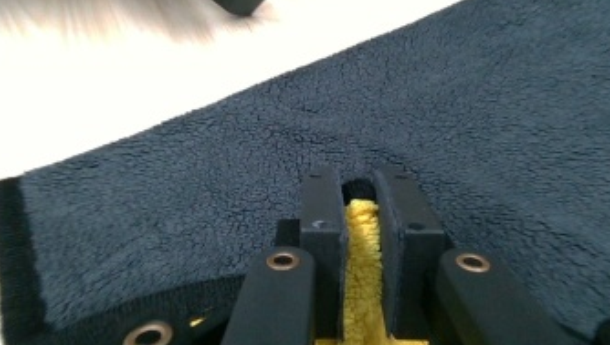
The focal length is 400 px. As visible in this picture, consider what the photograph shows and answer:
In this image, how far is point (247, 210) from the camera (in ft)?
0.415

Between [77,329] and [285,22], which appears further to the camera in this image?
[285,22]

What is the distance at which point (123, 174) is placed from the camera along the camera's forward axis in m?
0.136

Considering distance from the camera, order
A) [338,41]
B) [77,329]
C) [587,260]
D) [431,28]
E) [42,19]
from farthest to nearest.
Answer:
1. [42,19]
2. [338,41]
3. [431,28]
4. [587,260]
5. [77,329]

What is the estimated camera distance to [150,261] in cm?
10.3

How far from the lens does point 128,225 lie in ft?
0.422

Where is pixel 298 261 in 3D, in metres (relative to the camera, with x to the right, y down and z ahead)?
(-0.001, 0.016, 0.070)

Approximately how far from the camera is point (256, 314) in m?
0.057

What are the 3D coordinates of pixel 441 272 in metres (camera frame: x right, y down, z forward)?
(0.023, 0.017, 0.067)

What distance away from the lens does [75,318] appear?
0.093 m

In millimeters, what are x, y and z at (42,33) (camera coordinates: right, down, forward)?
(-139, -74, 212)

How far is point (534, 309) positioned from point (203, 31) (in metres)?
0.189

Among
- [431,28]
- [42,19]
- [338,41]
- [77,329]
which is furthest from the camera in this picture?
[42,19]

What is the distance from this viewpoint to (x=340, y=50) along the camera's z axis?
0.183 meters

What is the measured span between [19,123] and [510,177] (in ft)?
0.669

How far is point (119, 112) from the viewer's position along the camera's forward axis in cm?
17.7

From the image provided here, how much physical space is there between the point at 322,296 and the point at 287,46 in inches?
5.49

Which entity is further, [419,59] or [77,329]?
[419,59]

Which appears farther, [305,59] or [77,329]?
[305,59]

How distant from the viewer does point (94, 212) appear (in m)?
0.130

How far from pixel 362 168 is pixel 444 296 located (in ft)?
0.202

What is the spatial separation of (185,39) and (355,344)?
16.8 centimetres

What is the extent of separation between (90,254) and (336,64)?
4.41 inches
